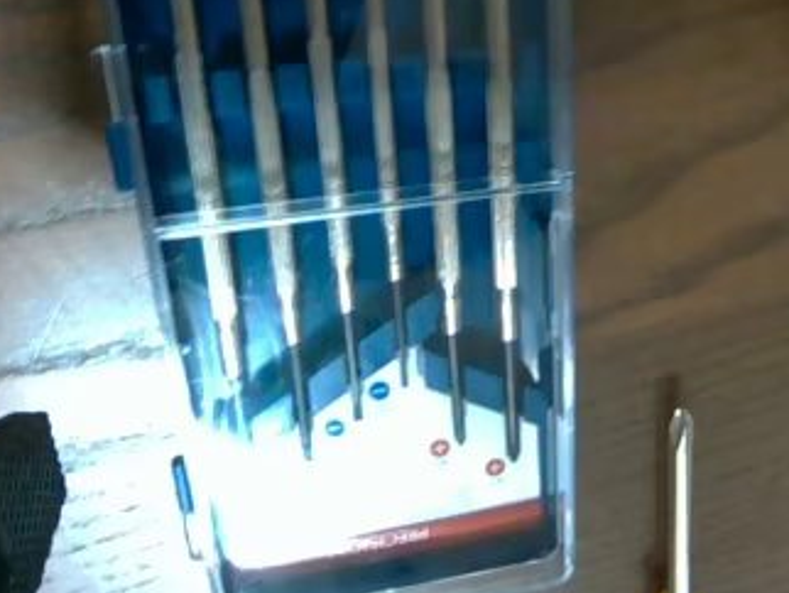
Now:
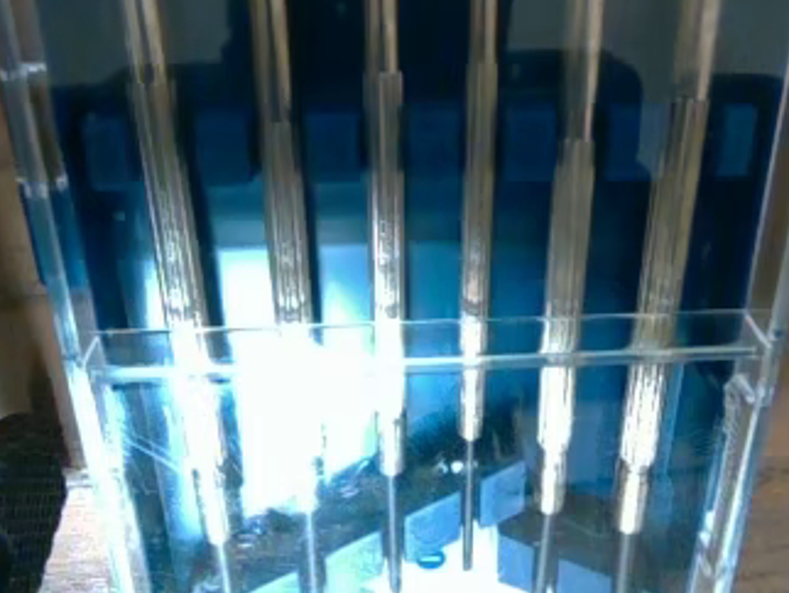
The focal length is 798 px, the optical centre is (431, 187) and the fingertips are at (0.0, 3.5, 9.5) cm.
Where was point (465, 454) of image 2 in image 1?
[394, 292]
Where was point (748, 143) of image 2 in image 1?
[536, 68]
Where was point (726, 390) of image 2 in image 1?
[550, 229]
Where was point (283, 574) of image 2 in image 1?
[279, 397]
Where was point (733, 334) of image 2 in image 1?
[548, 176]
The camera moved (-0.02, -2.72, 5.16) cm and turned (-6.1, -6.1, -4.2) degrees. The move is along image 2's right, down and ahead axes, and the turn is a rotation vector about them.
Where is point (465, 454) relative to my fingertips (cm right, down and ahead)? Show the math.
In image 1: (394, 292)
Lens distortion: small
With the camera's turn undone = (394, 292) rotated by (6.1, 6.1, 4.2) degrees = (475, 207)
Disparity in y = 207 - 454 = -247 px
Pixels from centre = 207 - 187 = 20 px
Depth = (focal length * move down - pixels from centre * move ahead) / disparity = (798 * (-2.72) - 20 * 5.16) / (-247) = (-2170.56 - 103.2) / (-247) = -2273.76 / (-247) = 9.2 cm
Right of the camera = (x - centre x) * depth / focal length = (465 - 431) * 9.2 / 798 = 0.4 cm
Down from the camera = (y - centre y) * depth / focal length = (454 - 187) * 9.2 / 798 = 3.1 cm
Offset = (right, down, depth) - fingertips = (0.4, 3.1, 9.2) - (0.0, 3.5, 9.5) = (0.4, -0.4, -0.3) cm
Between the fingers? yes
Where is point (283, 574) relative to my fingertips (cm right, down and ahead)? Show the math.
In image 1: (279, 397)
Lens distortion: small
With the camera's turn undone = (279, 397) rotated by (6.1, 6.1, 4.2) degrees = (357, 298)
Disparity in y = 298 - 574 = -276 px
Pixels from centre = 298 - 187 = 111 px
Depth = (focal length * move down - pixels from centre * move ahead) / disparity = (798 * (-2.72) - 111 * 5.16) / (-276) = (-2170.56 - 572.76) / (-276) = -2743.32 / (-276) = 9.9 cm
Right of the camera = (x - centre x) * depth / focal length = (283 - 431) * 9.9 / 798 = -1.8 cm
Down from the camera = (y - centre y) * depth / focal length = (574 - 187) * 9.9 / 798 = 4.8 cm
Offset = (right, down, depth) - fingertips = (-1.8, 4.8, 9.9) - (0.0, 3.5, 9.5) = (-1.8, 1.3, 0.4) cm
Between the fingers? maybe
